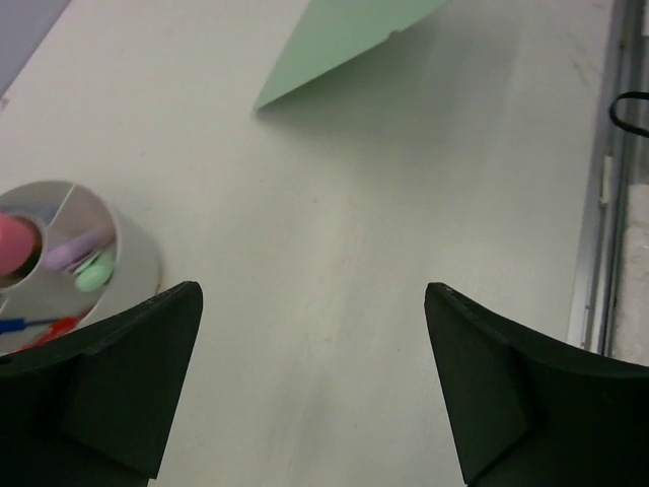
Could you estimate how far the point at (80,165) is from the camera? Estimated at 17.8 in.
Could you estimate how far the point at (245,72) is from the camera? Estimated at 19.1 in.
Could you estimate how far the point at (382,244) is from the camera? Estimated at 15.8 in.
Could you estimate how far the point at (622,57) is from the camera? Estimated at 18.3 in.
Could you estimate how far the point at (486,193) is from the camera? Estimated at 16.3 in.
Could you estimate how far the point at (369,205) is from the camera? Estimated at 16.4 in.
